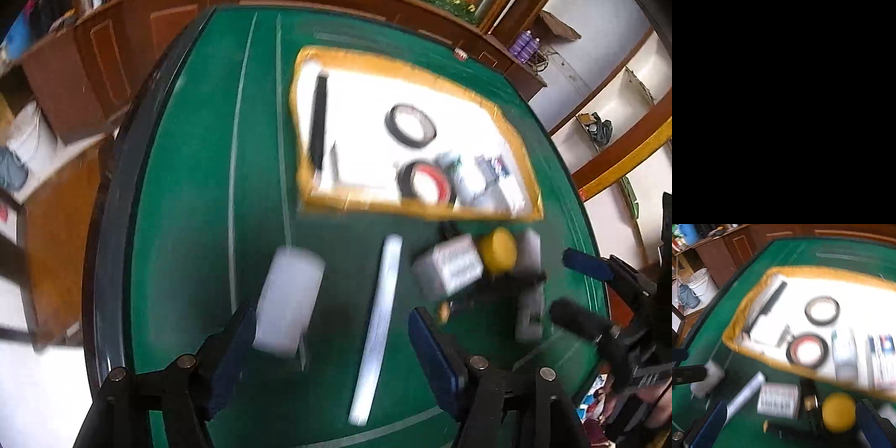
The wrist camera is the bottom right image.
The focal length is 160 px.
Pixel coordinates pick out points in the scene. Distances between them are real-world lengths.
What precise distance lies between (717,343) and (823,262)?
32.0 centimetres

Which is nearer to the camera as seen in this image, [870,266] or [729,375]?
[729,375]

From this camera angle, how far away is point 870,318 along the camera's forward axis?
0.756 feet

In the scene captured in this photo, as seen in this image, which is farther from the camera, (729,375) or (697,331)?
(697,331)

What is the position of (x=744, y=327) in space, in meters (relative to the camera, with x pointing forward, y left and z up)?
(0.272, 0.068, 0.015)

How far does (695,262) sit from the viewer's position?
5.512 feet

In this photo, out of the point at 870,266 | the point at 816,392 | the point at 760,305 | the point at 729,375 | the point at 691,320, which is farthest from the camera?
the point at 691,320

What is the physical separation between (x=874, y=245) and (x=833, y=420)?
0.533 m

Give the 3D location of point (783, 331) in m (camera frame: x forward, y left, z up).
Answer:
(0.243, 0.000, 0.007)

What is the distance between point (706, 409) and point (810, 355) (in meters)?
0.190

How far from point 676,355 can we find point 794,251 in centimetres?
43.1

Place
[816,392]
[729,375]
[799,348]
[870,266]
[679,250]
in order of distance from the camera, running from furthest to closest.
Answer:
[679,250] > [870,266] > [729,375] > [799,348] > [816,392]

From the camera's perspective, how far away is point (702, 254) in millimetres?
1331

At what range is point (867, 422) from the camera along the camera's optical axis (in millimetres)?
76

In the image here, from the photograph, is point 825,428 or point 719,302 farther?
point 719,302

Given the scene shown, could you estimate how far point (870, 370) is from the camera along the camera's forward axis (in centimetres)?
16.7

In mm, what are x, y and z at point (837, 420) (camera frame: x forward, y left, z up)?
(146, -57, -88)

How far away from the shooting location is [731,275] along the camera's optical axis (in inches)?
58.61

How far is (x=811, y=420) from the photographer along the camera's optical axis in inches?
6.50

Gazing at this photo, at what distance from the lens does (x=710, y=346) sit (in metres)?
0.301

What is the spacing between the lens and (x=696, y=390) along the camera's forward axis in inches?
8.58

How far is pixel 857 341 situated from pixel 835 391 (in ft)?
0.265

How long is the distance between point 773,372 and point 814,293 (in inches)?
6.36
